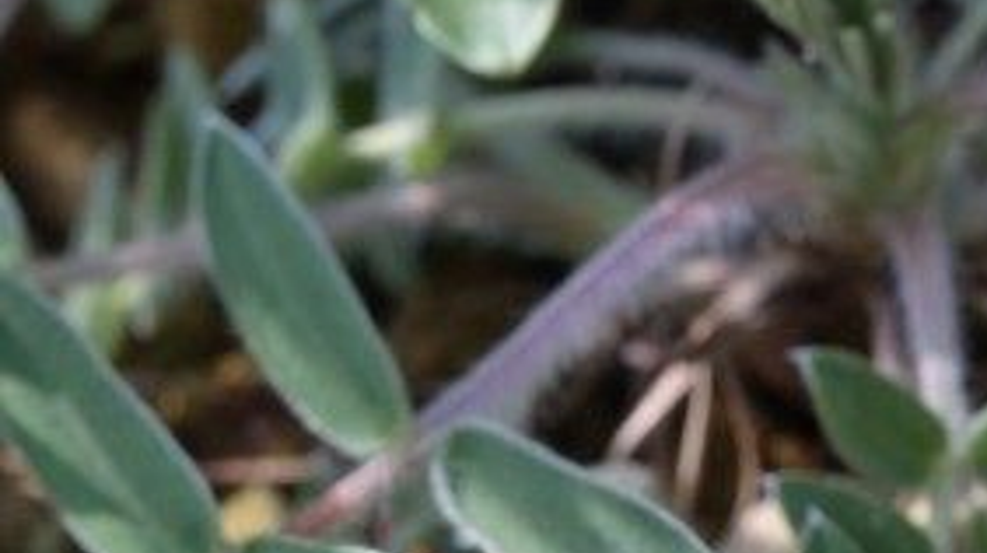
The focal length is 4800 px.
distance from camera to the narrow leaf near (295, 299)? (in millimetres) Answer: 252 millimetres
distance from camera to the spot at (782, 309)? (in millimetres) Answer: 283 millimetres
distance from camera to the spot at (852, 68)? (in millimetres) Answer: 265 millimetres
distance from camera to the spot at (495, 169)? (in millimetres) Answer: 290 millimetres
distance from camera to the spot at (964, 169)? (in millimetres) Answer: 282 millimetres
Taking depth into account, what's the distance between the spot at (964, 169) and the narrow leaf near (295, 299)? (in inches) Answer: 1.9 inches
